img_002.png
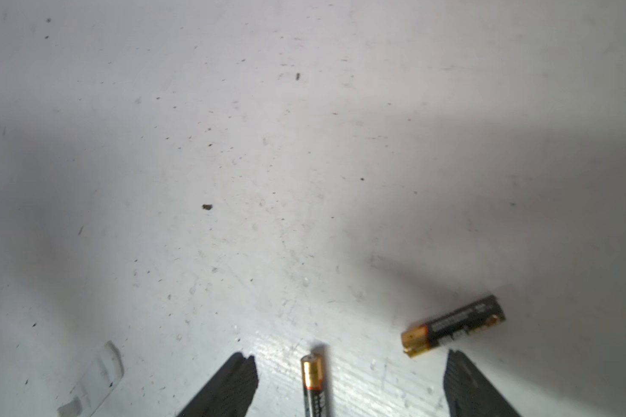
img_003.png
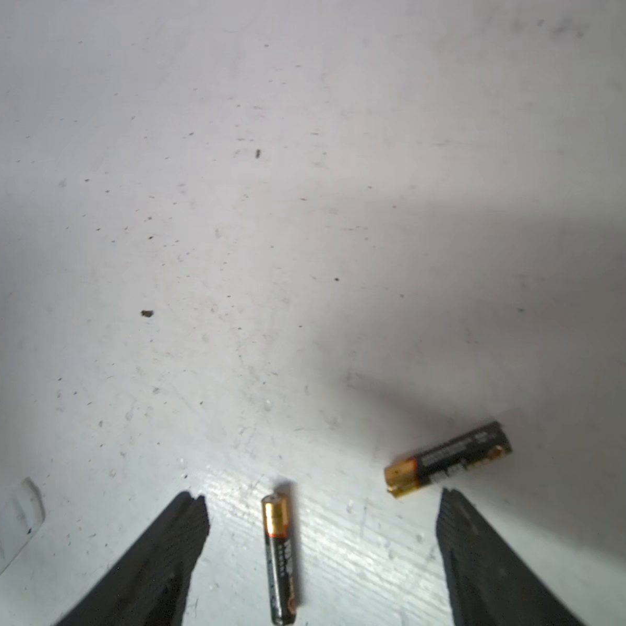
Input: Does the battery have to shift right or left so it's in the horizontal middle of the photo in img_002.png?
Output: left
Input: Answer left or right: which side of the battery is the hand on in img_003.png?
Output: left
